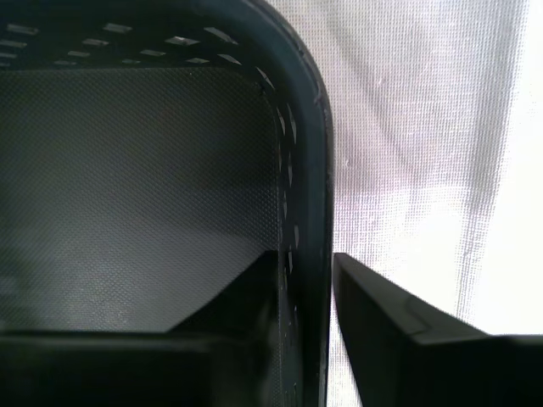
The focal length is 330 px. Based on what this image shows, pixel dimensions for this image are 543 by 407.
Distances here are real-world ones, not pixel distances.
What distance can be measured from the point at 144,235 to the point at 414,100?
0.104 meters

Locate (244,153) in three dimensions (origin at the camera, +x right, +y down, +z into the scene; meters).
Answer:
(-0.011, -0.018, 0.111)

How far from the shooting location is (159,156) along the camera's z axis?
111 millimetres

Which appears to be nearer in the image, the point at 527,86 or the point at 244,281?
the point at 244,281

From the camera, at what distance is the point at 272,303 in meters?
0.084

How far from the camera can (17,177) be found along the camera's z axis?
0.364ft

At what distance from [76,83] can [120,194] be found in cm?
3.7

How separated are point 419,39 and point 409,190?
49mm

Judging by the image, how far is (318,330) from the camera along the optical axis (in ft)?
0.237

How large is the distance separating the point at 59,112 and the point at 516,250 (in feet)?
0.555

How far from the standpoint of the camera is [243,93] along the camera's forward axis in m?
0.105

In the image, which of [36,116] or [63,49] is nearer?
[63,49]

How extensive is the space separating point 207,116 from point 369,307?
7.5cm

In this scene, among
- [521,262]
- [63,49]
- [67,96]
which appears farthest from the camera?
[521,262]

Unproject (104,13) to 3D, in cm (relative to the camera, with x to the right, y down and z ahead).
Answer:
(-3.1, -3.5, 5.9)

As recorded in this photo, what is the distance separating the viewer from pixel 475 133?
112 mm

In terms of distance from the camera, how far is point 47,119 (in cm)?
10.6

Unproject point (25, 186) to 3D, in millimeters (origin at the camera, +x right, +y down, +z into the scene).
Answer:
(-86, -7, 112)

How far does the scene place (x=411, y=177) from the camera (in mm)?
116

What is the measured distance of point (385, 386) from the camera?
6.6cm

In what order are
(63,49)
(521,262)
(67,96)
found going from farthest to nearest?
(521,262) → (67,96) → (63,49)

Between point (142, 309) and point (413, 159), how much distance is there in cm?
11.4

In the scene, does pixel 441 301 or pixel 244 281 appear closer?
pixel 244 281
